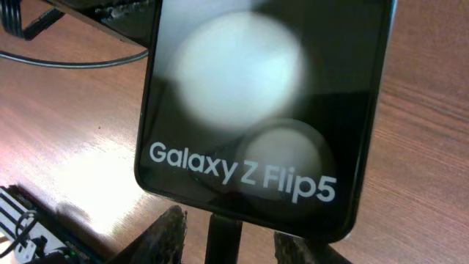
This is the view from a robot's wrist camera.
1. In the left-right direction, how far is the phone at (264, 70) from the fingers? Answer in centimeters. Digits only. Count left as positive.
-0.9
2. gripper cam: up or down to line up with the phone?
up
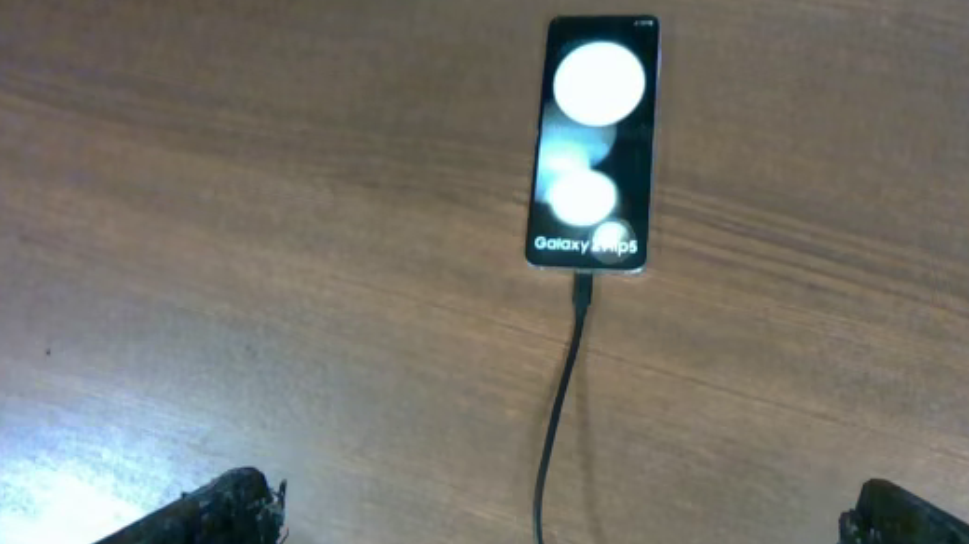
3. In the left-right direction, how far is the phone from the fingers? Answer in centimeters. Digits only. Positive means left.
-1.5
